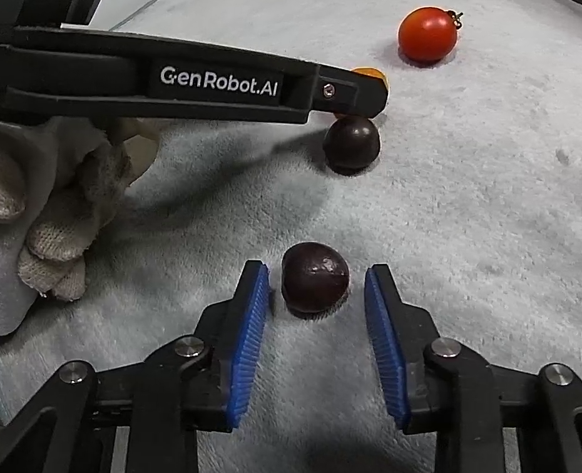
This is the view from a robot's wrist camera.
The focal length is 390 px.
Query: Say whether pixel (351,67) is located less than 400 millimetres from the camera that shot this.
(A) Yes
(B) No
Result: A
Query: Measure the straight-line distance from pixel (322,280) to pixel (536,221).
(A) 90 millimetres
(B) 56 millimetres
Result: A
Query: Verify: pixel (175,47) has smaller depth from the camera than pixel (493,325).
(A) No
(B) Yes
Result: B
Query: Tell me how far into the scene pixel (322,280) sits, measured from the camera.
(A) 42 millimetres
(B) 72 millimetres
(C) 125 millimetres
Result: C
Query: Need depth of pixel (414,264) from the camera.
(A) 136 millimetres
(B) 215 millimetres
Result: A
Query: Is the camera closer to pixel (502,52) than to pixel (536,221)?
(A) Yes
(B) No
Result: B
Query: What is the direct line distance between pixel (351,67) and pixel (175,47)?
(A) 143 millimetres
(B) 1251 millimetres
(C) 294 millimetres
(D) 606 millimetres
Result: A
